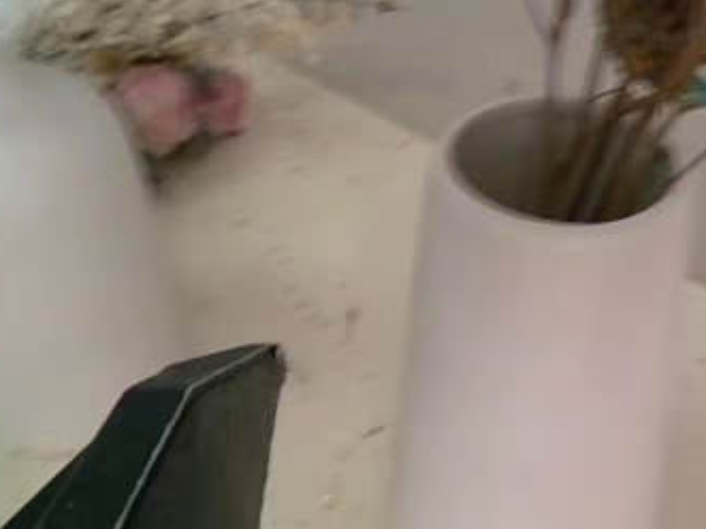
What's the depth of pixel <158, 414> in this frame? (in millimeters)
75 mm
Tell me which of pixel <321, 103> and pixel <263, 269> sits nearer to the lens.
pixel <263, 269>
Between pixel <94, 318> and pixel <480, 517>, which is nearer the lens?
pixel <480, 517>
Camera-to-pixel <370, 109> range? (in millimeters)
475 mm
In three-dimensional space, how far apart are pixel <480, 517> and pixel <321, 103>? (in millimeters)
313 mm
